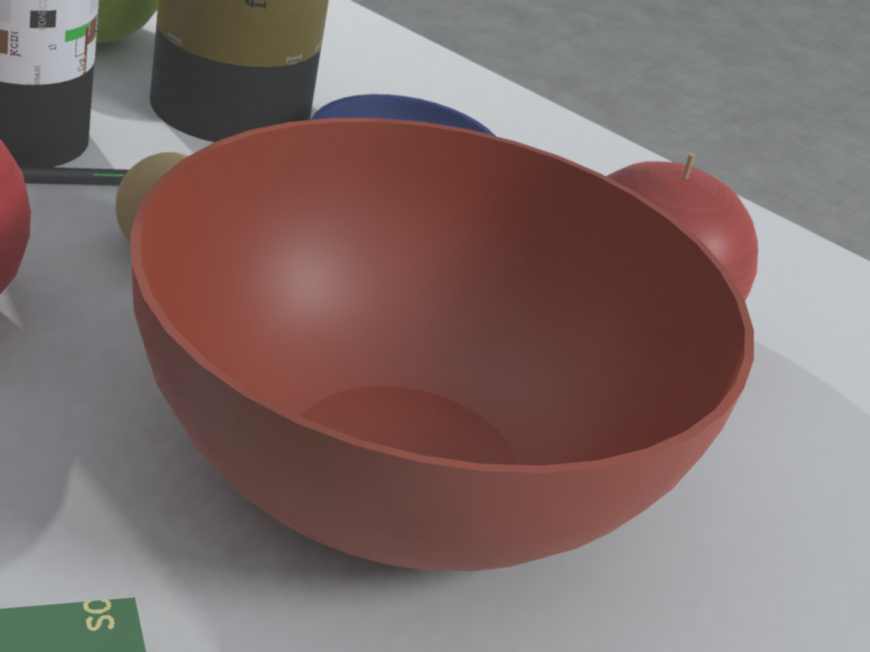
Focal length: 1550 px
[INFO] nearer to lens (the bowl located at (433,337) / pixel (282,118)): the bowl located at (433,337)
[INFO] estimated depth of pixel (388,98): 72.7 centimetres
[INFO] pixel (541,155) distance to camera: 57.0 centimetres
